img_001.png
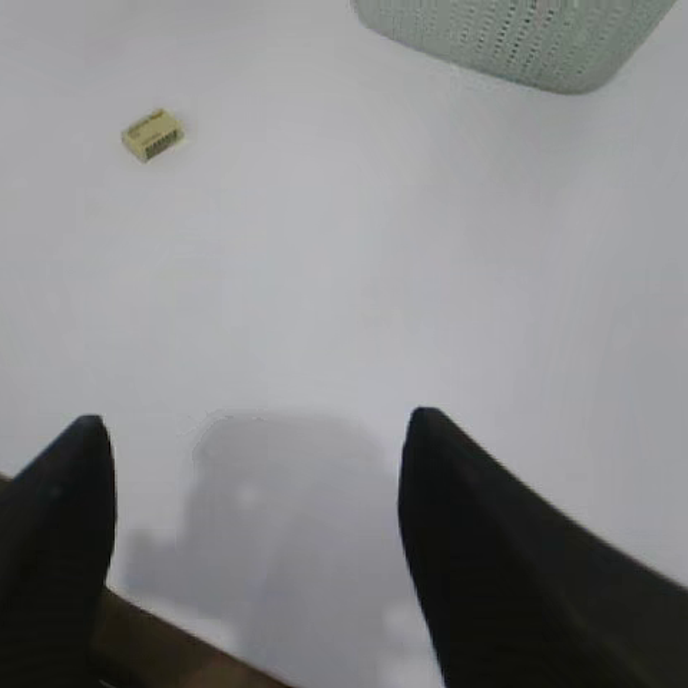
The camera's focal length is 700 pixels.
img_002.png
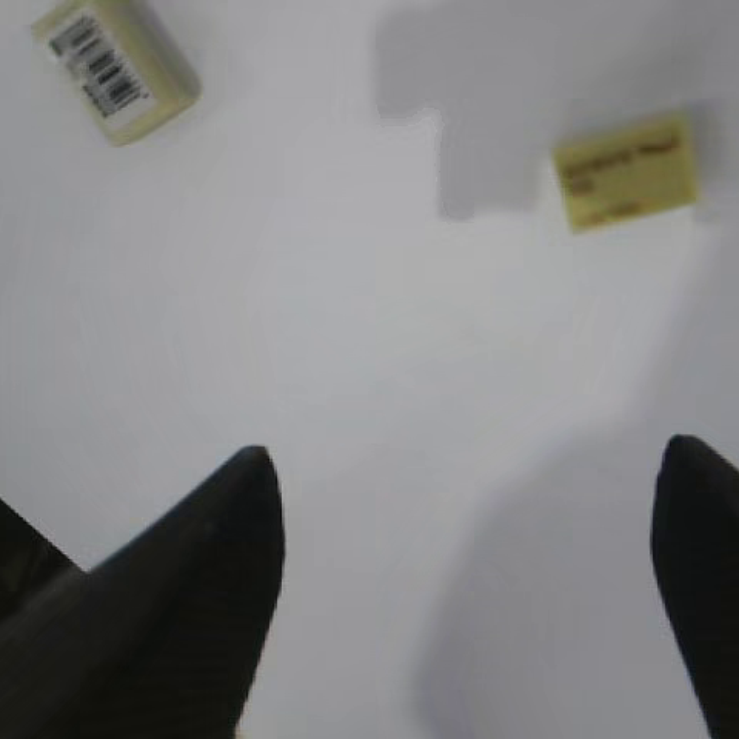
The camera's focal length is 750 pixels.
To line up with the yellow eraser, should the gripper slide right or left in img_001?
left

